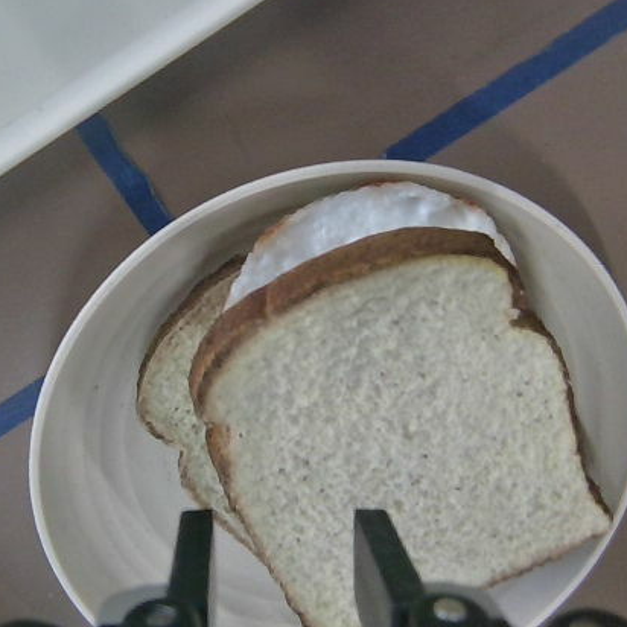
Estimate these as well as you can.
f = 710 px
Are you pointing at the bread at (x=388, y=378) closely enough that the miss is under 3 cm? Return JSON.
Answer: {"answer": false}
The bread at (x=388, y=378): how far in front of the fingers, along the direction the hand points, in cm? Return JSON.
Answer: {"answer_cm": 3.4}
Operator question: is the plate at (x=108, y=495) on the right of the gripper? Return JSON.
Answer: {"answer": false}
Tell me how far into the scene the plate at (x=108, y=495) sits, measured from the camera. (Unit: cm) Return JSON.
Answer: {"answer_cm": 23.9}
